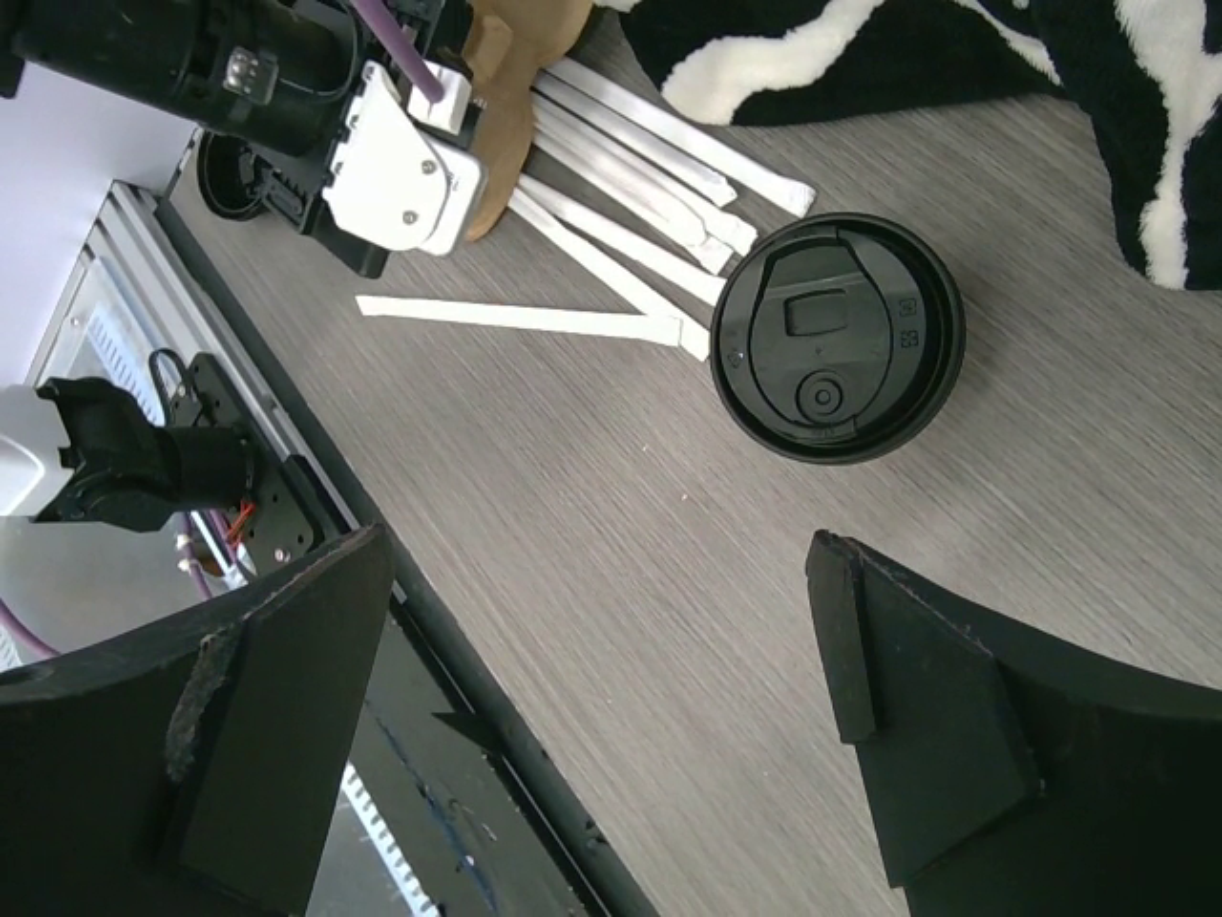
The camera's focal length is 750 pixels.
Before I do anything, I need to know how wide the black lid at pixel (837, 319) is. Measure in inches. around 3.3 inches
